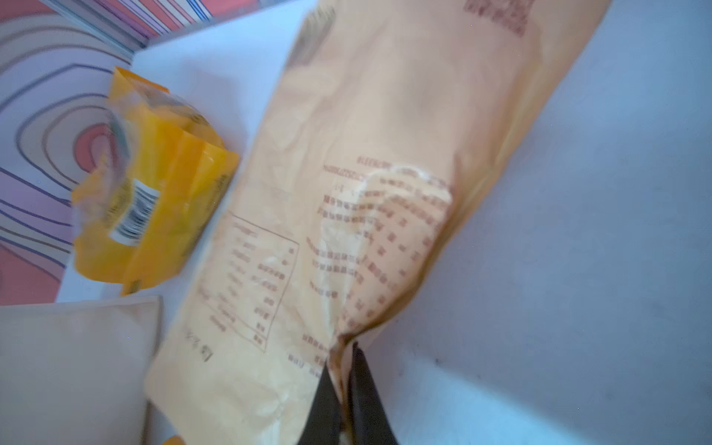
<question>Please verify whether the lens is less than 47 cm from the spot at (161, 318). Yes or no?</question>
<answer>Yes.</answer>
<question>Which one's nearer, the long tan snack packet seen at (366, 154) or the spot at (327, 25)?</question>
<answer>The long tan snack packet seen at (366, 154) is nearer the lens.</answer>
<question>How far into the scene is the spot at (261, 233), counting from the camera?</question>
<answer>Roughly 15.3 cm from the viewpoint.</answer>
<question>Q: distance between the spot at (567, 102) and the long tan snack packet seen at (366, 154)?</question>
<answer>My estimate is 9.1 cm.</answer>
